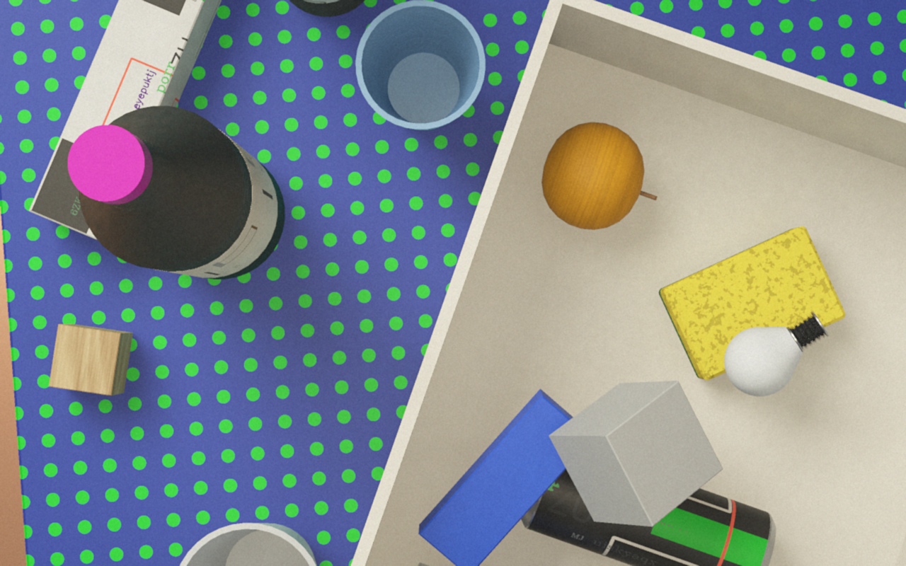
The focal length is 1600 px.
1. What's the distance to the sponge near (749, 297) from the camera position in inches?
roughly 35.1 inches
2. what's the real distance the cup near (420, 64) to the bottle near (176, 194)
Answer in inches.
roughly 10.5 inches
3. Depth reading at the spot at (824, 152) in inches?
roughly 36.3 inches
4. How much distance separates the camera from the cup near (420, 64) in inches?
roughly 36.3 inches
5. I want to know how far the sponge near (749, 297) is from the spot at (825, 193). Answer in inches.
roughly 3.3 inches
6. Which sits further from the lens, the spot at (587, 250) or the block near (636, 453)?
the spot at (587, 250)
